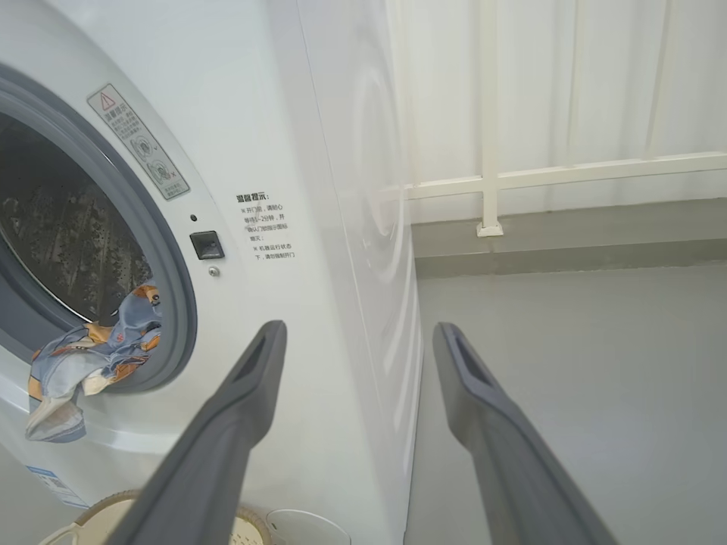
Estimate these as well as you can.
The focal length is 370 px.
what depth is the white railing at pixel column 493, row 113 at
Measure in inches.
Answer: 42.3 inches
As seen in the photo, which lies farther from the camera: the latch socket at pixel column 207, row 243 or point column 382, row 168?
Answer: point column 382, row 168
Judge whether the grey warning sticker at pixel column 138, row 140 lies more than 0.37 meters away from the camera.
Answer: no
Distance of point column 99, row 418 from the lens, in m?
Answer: 0.458 meters
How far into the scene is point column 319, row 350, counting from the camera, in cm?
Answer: 28.9 centimeters
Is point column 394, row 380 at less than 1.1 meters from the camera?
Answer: yes
